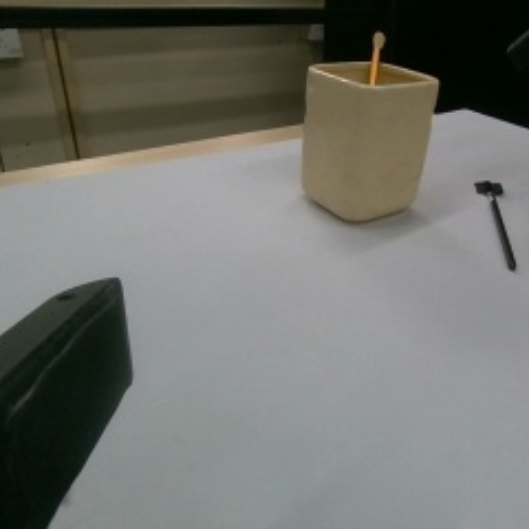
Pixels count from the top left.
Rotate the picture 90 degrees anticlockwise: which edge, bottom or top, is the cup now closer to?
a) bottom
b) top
b
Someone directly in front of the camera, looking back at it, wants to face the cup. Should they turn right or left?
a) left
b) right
a
